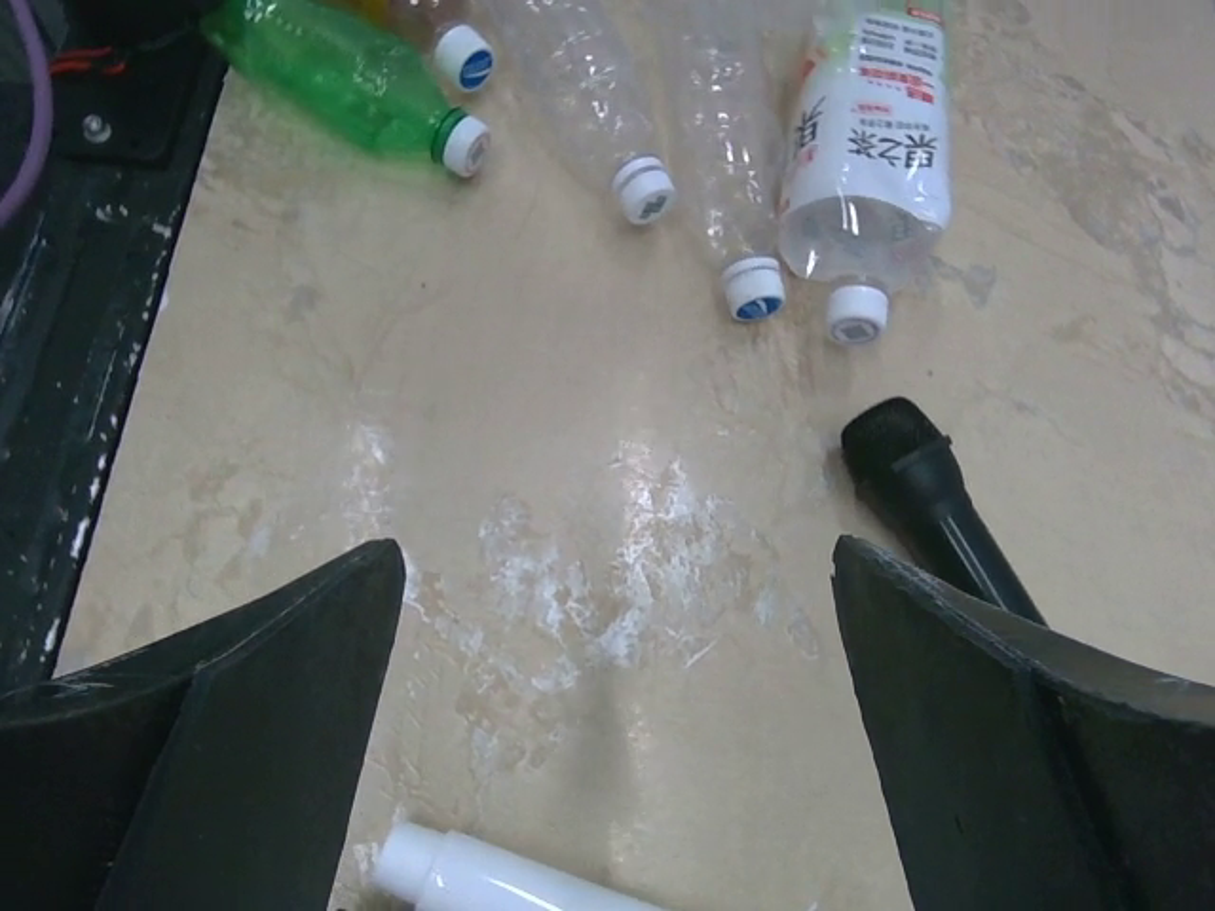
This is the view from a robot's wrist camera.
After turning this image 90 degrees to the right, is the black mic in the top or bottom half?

Bottom

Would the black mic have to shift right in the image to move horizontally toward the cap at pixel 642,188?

No

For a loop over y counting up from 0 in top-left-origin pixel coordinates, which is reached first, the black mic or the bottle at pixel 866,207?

The bottle

